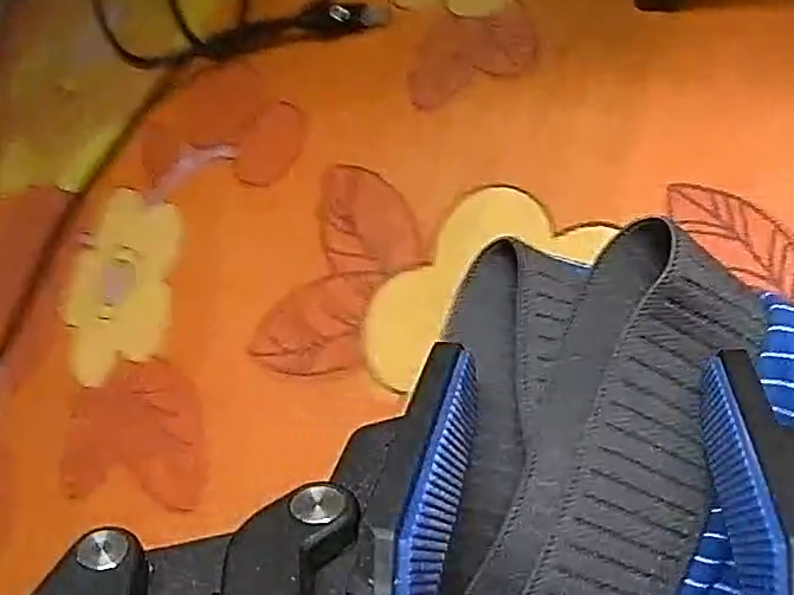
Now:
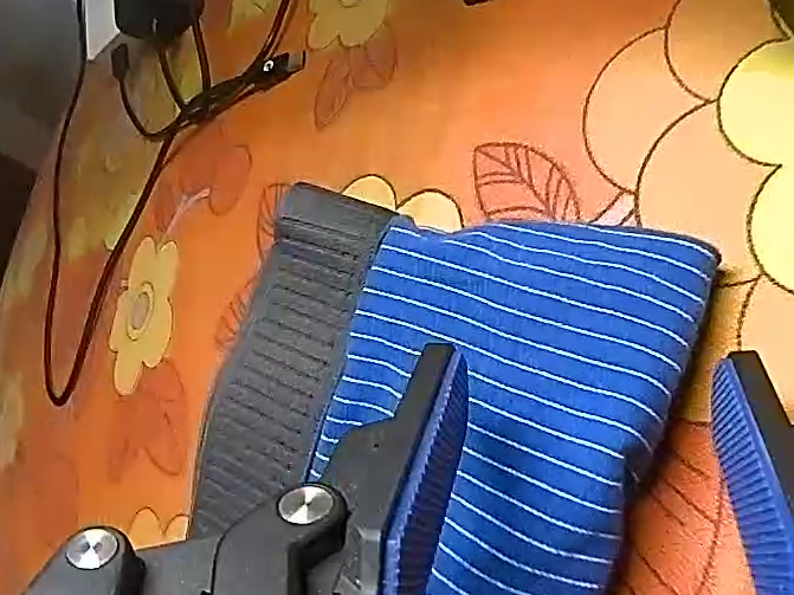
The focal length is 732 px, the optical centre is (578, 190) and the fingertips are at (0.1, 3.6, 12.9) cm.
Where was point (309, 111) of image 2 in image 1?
[401, 85]
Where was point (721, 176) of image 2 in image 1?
out of view
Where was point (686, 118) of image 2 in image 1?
out of view
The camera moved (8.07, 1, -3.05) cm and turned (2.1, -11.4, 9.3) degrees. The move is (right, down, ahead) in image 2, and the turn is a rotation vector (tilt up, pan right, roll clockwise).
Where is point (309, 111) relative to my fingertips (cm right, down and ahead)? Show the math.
Same point in image 1: (401, 85)
Lens distortion: small
Corrected for the turn = (401, 85) rotated by (-2.1, 11.4, -9.3) degrees = (538, 132)
Parallax in x = 538 - 309 = 229 px
Pixels from centre = 538 - 578 = -40 px
Depth = (focal length * move right - pixels from centre * move ahead) / parallax = (732 * 8.07 - (-40) * (-3.05)) / 229 = (5907.24 - 122) / 229 = 5785.24 / 229 = 25.3 cm
Right of the camera ~ -9.8 cm
Down from the camera ~ -2.9 cm
From the fingertips = (right, down, depth) - fingertips = (-9.8, -2.9, 25.3) - (0.1, 3.6, 12.9) = (-9.9, -6.5, 12.4) cm
Is that point where the fingertips would close? no
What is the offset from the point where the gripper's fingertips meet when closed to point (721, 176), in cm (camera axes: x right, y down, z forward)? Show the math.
Same point in image 1: out of view, so can't triangulate
Estimated depth ~ 15.2 cm
Right of the camera = (x - centre x) * depth / focal length = (721 - 578) * 15.2 / 732 = 3.0 cm
Down from the camera = (y - centre y) * depth / focal length = (176 - 190) * 15.2 / 732 = -0.3 cm
From the fingertips = (right, down, depth) - fingertips = (3.0, -0.3, 15.2) - (0.1, 3.6, 12.9) = (2.9, -3.9, 2.3) cm
Is that point where the fingertips would close? no
